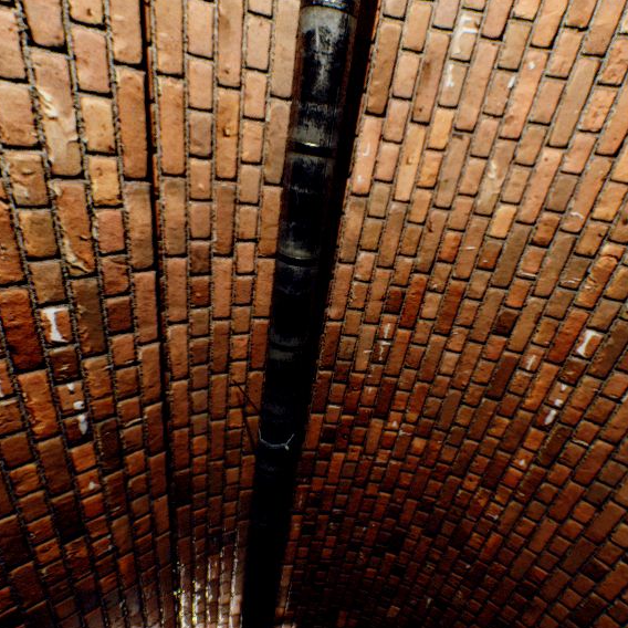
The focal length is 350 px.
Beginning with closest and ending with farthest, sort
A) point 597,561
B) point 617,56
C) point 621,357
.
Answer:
point 617,56
point 621,357
point 597,561

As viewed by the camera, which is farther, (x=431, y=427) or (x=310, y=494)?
(x=310, y=494)

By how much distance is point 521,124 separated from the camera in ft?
4.41

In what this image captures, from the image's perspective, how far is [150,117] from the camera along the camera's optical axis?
46.2 inches

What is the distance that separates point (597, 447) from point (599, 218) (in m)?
1.17

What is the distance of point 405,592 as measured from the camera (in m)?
2.86

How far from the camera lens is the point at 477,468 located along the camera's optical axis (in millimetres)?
2140

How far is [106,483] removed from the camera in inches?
64.7

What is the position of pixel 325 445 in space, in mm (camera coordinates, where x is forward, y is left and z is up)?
(2239, -79, -810)

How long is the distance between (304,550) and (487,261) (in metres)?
2.50

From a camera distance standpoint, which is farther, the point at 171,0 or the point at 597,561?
the point at 597,561

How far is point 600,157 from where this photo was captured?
4.35ft

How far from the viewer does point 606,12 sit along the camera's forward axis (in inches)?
45.2

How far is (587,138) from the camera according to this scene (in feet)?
4.31

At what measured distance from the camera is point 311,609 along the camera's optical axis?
3.21 m

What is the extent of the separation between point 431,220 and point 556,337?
843 millimetres

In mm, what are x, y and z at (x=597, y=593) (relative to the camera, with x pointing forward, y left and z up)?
(2020, -1620, -1585)

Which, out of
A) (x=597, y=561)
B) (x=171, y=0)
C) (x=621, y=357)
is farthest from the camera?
(x=597, y=561)

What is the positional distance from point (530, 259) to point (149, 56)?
1.67 metres

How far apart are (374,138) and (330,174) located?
1.68ft

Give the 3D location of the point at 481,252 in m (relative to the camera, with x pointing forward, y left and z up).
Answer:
(1.60, -0.78, 0.29)

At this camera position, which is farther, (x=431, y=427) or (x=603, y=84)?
(x=431, y=427)

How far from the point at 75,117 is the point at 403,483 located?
98.0 inches
